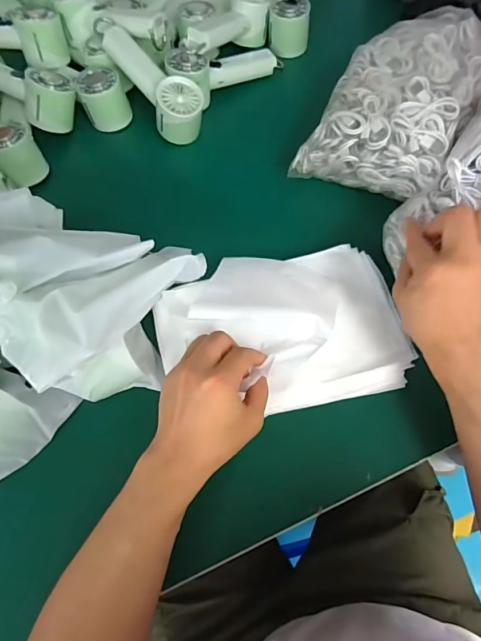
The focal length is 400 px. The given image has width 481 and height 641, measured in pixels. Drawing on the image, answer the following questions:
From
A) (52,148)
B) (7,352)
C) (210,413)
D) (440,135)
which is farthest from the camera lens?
(52,148)

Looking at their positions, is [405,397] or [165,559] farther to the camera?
[405,397]

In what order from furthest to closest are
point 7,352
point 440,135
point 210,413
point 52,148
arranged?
1. point 52,148
2. point 440,135
3. point 7,352
4. point 210,413

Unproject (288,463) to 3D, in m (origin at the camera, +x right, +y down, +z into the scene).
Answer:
(0.052, 0.154, 0.424)

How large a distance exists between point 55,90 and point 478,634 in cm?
89.0

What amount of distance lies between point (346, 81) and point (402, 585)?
0.653 metres

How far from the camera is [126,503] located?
337mm

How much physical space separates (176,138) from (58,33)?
243 millimetres

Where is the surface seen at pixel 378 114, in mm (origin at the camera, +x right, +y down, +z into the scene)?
(168, -250, 489)

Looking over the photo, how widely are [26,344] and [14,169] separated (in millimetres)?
298

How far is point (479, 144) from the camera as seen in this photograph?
0.438 m

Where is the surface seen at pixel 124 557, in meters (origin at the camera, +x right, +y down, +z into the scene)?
(-0.093, 0.191, 0.320)

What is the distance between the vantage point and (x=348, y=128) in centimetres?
49.6

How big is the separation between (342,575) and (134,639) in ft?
0.946

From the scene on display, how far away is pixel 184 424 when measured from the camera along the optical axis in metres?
0.339

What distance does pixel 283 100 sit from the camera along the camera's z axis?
0.651 m

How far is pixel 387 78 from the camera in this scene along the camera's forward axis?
1.662ft

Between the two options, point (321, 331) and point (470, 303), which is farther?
point (321, 331)

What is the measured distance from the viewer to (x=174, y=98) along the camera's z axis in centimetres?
56.6

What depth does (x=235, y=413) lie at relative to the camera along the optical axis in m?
0.342

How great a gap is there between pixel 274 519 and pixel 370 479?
0.108m

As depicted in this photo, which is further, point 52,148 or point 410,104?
point 52,148

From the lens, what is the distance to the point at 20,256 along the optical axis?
38.8 cm
